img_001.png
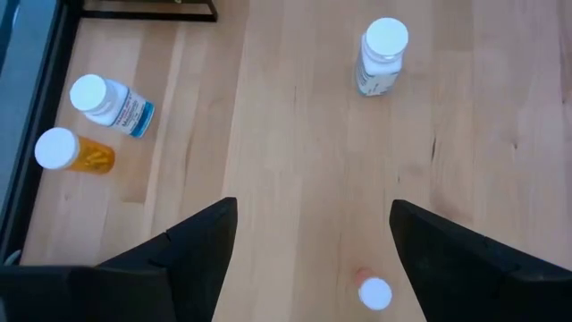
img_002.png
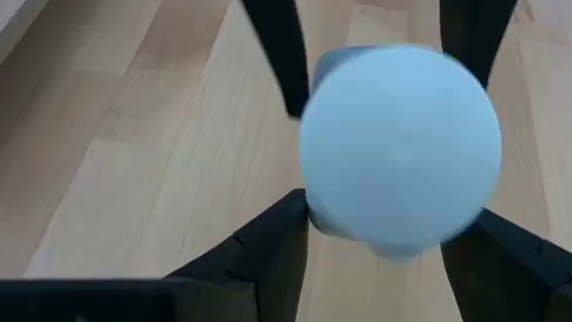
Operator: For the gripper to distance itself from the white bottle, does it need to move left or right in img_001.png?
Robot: left
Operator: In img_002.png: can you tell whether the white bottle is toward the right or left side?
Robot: right
